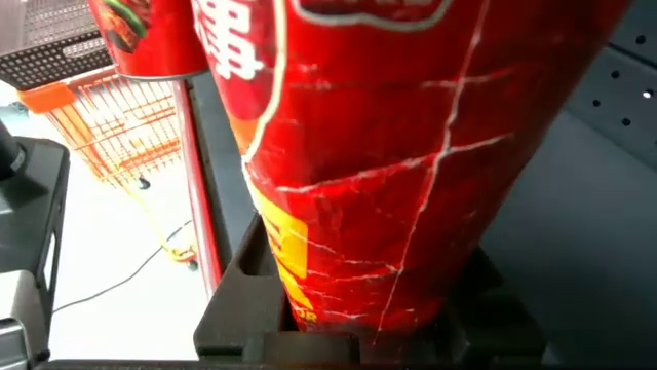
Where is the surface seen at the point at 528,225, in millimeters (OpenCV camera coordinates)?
(135, 29, 224)

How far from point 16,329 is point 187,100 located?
24.8 centimetres

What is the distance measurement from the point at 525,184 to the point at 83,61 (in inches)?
28.94

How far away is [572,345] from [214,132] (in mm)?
297

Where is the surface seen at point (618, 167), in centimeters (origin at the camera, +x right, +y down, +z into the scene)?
(21.7, -1.2, 24.8)

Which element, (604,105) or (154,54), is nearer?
(154,54)

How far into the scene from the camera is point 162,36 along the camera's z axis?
0.184m

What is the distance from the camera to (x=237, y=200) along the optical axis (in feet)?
0.831

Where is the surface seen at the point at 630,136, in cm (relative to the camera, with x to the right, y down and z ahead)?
(22.6, -3.5, 24.8)

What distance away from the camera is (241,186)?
26.6 centimetres

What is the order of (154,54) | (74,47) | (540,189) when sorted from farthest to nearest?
(74,47) > (540,189) > (154,54)

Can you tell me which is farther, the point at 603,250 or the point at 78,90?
the point at 78,90

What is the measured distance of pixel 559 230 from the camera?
0.220 m

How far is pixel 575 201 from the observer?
23.3cm

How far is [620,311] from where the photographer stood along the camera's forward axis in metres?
0.183

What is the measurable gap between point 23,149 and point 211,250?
37.1cm

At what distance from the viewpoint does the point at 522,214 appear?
0.231 meters

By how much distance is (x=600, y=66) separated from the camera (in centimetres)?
25.4

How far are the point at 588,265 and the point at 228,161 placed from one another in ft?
0.864

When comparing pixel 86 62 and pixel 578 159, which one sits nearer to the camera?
pixel 578 159

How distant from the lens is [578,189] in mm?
239

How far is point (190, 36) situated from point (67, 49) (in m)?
0.576

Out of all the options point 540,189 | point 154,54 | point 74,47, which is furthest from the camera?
point 74,47
